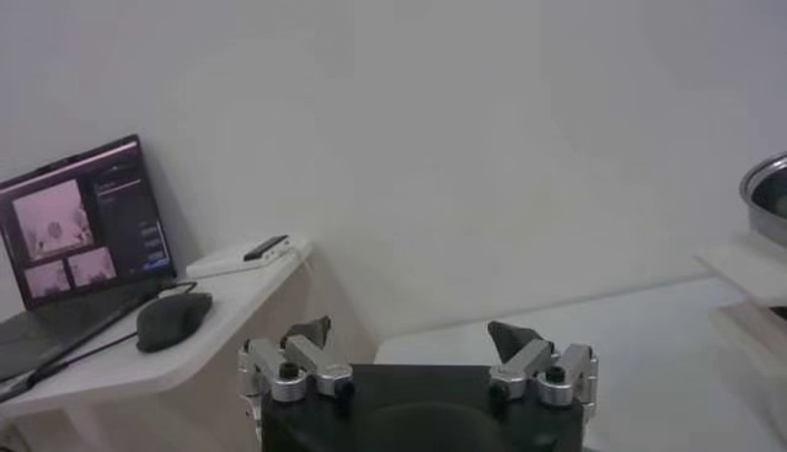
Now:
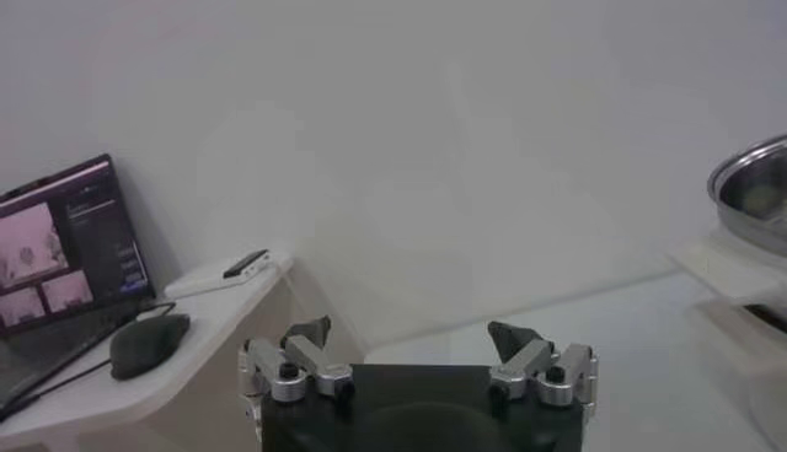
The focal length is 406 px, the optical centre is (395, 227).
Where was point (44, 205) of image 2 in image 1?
[73, 182]
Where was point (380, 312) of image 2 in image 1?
[395, 302]
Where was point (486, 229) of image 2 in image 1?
[505, 224]
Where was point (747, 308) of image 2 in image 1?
[773, 310]
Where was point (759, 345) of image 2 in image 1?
[786, 348]
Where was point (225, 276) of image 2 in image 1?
[246, 259]
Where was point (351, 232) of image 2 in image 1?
[370, 222]
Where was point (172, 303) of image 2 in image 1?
[194, 283]
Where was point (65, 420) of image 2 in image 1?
[95, 387]
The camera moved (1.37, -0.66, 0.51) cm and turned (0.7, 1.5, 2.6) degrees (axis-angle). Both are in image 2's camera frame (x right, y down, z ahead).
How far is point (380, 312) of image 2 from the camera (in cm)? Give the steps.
Same point in image 1: (395, 302)
Lens distortion: small
With the camera's turn undone = (395, 302) rotated by (-0.7, -1.5, -2.6) degrees = (388, 307)
Disparity in x = 388 - 380 = 8 px, too small to triangulate
Depth ≈ 67.5 cm
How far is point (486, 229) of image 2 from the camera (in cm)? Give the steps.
Same point in image 1: (505, 224)
Lens distortion: small
With the camera's turn undone = (505, 224) rotated by (-0.7, -1.5, -2.6) degrees = (494, 224)
Disparity in x = 494 - 486 = 8 px, too small to triangulate
Depth ≈ 60.8 cm
